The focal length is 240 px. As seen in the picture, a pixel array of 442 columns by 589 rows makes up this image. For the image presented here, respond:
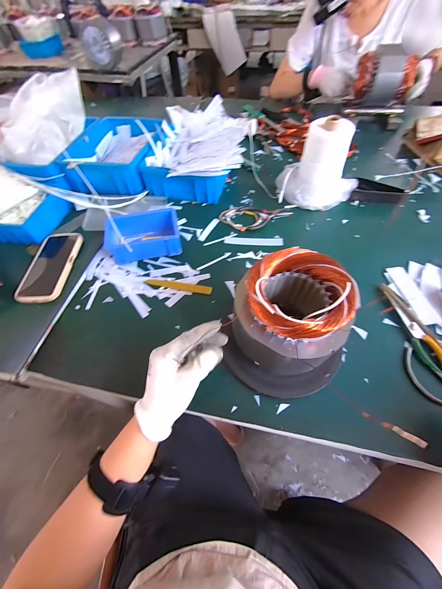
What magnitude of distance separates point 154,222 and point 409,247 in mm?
561

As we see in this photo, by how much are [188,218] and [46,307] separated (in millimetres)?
349

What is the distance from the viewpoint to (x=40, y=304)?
44.2 centimetres

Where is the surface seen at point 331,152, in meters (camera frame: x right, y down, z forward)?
(0.234, -0.302, 0.502)

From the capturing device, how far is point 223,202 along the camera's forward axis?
61.2 centimetres

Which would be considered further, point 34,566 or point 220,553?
point 220,553

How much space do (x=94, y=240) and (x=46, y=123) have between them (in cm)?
33.4

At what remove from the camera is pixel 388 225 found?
0.555 meters

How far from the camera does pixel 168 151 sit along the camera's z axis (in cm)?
65.0

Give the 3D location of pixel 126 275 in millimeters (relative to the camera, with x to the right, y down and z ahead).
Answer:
(-193, -39, 486)

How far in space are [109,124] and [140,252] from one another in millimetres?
498

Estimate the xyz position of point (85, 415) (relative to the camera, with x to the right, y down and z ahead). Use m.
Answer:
(-0.623, 0.555, 1.092)

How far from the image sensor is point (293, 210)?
58.4 centimetres

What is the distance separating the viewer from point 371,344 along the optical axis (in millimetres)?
393

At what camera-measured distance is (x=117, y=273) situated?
49.1 centimetres

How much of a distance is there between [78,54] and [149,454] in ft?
6.936

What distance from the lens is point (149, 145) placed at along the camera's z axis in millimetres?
597

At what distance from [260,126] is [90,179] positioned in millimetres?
630

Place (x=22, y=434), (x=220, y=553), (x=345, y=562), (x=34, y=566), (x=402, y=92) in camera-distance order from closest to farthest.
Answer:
(x=34, y=566)
(x=220, y=553)
(x=345, y=562)
(x=402, y=92)
(x=22, y=434)

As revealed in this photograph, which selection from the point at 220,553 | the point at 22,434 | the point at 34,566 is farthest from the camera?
the point at 22,434

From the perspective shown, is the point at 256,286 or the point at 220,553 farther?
the point at 220,553

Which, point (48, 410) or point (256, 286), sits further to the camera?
point (48, 410)

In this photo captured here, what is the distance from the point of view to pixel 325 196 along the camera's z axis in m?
0.553
